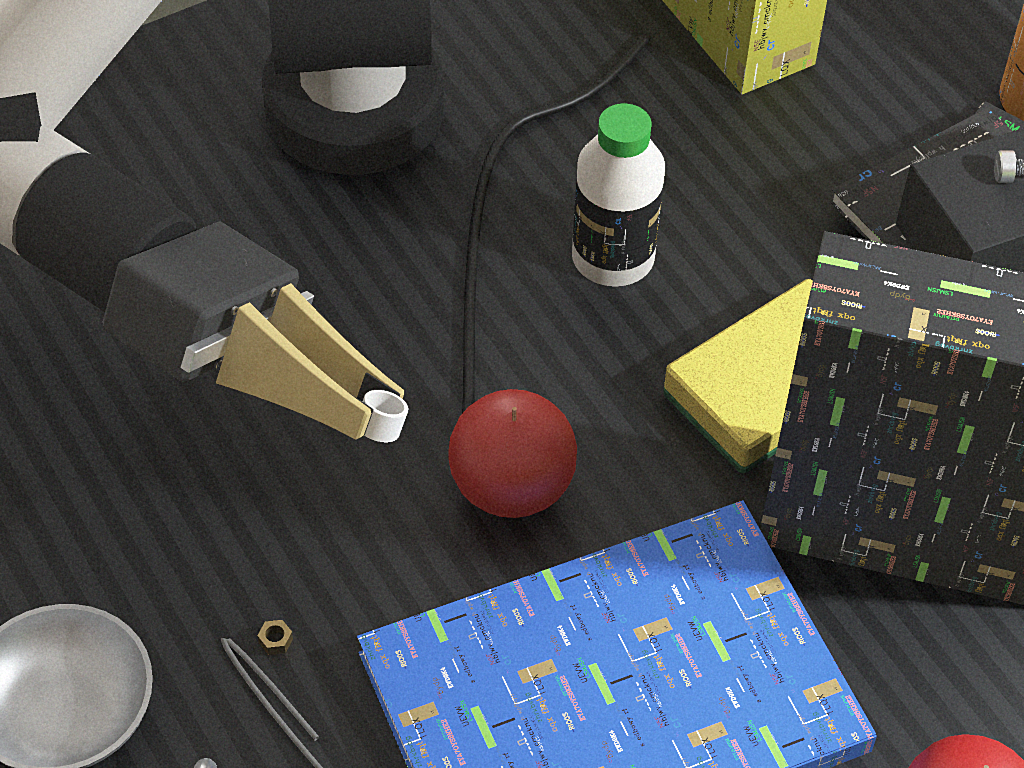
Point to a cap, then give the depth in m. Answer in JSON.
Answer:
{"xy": [385, 415], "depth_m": 1.109}

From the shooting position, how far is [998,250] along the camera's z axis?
4.146ft

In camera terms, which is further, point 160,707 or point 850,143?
point 850,143

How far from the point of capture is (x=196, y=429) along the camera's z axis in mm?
1266

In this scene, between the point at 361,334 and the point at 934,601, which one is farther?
the point at 361,334

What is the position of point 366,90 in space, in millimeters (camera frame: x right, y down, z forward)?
(-90, -181, 1353)

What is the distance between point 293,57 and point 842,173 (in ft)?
1.162

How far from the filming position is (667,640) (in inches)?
46.03

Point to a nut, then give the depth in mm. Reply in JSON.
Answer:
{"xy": [272, 629], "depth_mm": 1184}

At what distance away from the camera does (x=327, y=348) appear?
3.753ft

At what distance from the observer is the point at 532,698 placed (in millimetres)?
1147

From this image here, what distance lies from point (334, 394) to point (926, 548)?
334mm

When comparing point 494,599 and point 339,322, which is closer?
point 494,599

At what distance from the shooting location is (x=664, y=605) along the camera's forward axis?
3.877ft

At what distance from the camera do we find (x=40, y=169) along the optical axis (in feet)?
3.814

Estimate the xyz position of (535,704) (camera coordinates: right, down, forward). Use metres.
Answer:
(0.012, 0.167, 1.145)

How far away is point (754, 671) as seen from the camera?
1.159m

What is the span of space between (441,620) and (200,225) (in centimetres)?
32.7

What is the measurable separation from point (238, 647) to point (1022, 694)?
1.379 feet
